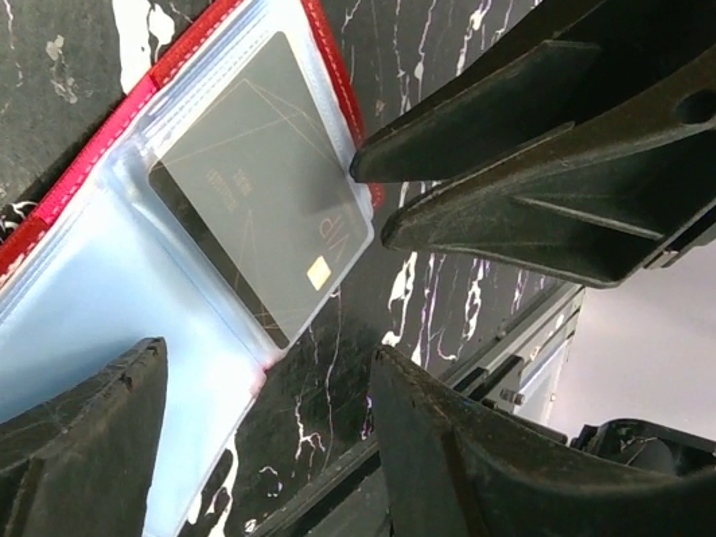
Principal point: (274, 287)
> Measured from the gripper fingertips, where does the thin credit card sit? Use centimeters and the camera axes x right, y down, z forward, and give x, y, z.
(-0.4, -4.6, 0.8)
